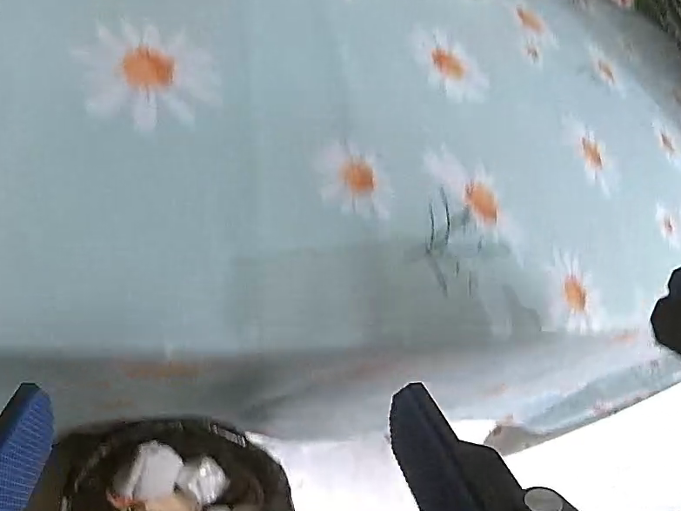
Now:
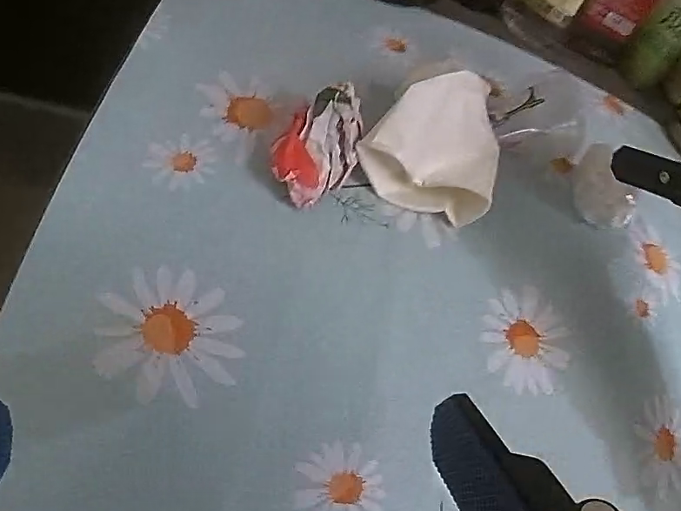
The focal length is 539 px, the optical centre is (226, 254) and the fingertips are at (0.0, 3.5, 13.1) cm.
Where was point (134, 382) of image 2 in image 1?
[129, 113]
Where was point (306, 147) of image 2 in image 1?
out of view
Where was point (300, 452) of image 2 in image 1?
[306, 153]
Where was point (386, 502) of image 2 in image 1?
[397, 189]
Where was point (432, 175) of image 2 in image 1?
out of view
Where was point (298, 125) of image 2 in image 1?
out of view
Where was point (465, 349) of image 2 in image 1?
[407, 68]
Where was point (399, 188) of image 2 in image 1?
out of view
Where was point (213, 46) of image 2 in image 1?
out of view
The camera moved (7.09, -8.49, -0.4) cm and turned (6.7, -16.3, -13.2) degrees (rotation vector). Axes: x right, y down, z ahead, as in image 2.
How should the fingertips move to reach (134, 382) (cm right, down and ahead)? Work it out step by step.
Same point in image 1: (129, 113)
Lens distortion: small
Without the rotation = (129, 113) rotated by (-6.7, 16.3, 13.2) degrees = (310, 178)
Shift in y = 178 - 382 = -204 px
Pixels from centre = 178 - 254 = -76 px
Depth = (focal length * move down - pixels from centre * move ahead) / shift = (539 * (-8.49) - (-76) * (-0.4)) / (-204) = (-4576.11 - 30.4) / (-204) = -4606.51 / (-204) = 22.6 cm
Right of the camera: about -4.0 cm
Down from the camera: about 5.5 cm
Offset = (right, down, depth) - fingertips = (-4.0, 5.5, 22.6) - (0.0, 3.5, 13.1) = (-4.0, 2.0, 9.5) cm
Would closing now pinch that exact spot? no
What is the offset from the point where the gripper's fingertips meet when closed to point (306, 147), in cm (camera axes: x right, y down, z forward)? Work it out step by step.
Same point in image 1: out of view, so can't triangulate
Depth by eye: about 25.2 cm
Right of the camera = (x - centre x) * depth / focal length = (306 - 226) * 25.2 / 539 = 3.7 cm
Down from the camera = (y - centre y) * depth / focal length = (147 - 254) * 25.2 / 539 = -5.0 cm
Offset = (right, down, depth) - fingertips = (3.7, -5.0, 25.2) - (0.0, 3.5, 13.1) = (3.7, -8.5, 12.1) cm
Would closing now pinch that exact spot? no
